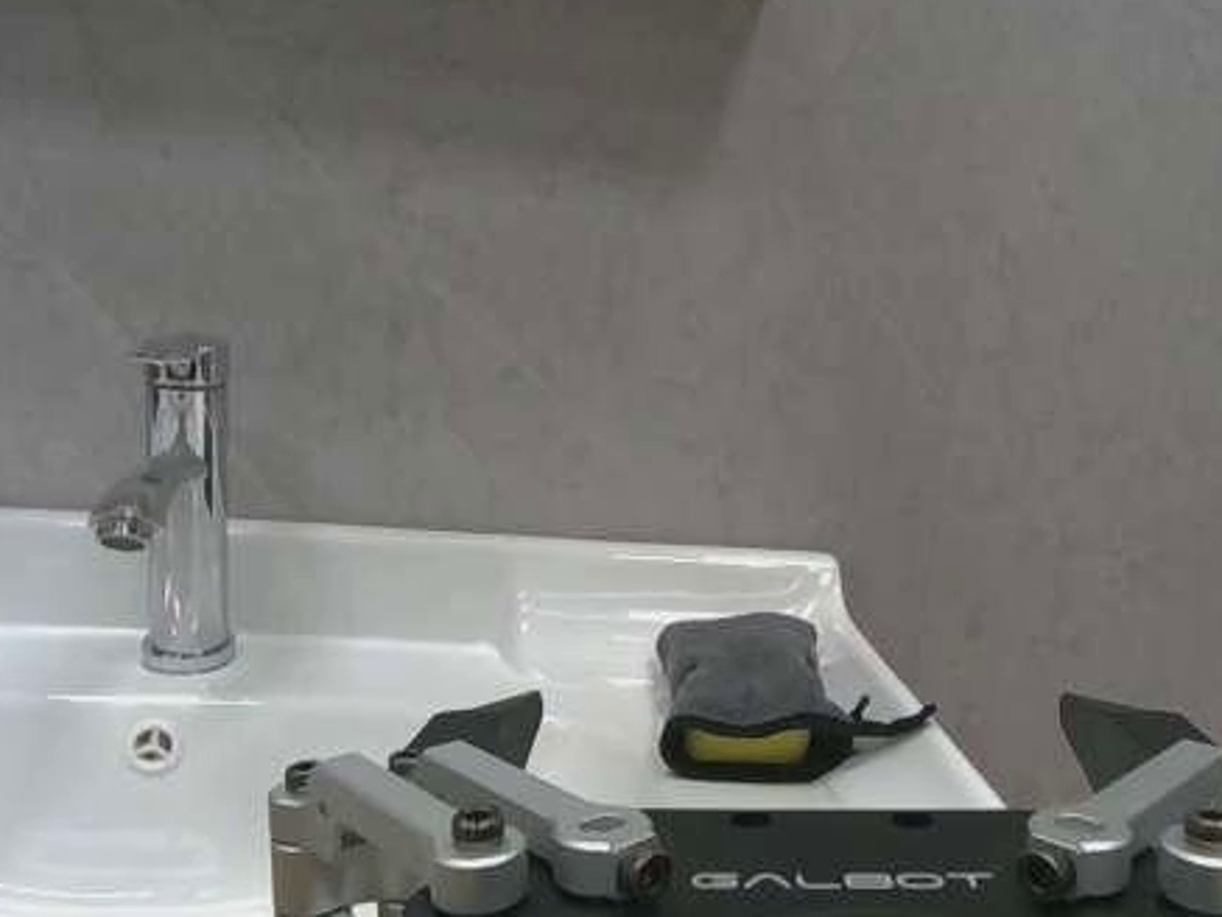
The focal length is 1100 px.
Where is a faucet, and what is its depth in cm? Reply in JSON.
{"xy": [163, 510], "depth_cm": 53.5}
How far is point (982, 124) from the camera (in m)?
0.753
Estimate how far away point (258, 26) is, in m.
0.649
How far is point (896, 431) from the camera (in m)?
0.782
